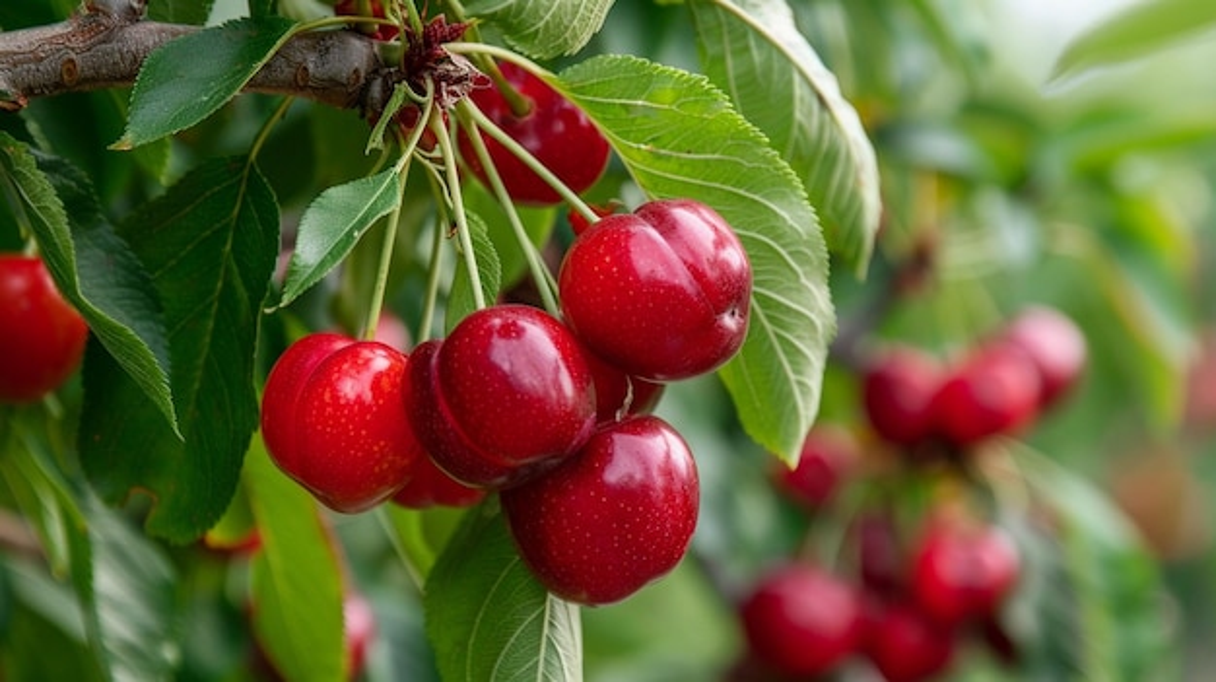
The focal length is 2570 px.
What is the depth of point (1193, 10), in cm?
45.0
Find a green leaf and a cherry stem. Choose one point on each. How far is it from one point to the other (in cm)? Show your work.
Green leaf: pixel (750, 201), depth ≈ 35.0 cm
Cherry stem: pixel (511, 216), depth ≈ 33.7 cm
Gap in the image plane ≈ 3.2 cm
Depth gap = 35.0 − 33.7 = 1.3 cm
Straight-line distance = √(gap in the image plane² + depth gap²) = √(3.2² + 1.3²) = 3.5 cm
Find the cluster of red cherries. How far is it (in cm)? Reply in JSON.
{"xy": [535, 379], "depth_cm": 31.9}
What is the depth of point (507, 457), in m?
0.32
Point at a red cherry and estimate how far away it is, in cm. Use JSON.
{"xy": [608, 513], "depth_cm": 32.9}
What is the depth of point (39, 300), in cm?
38.7
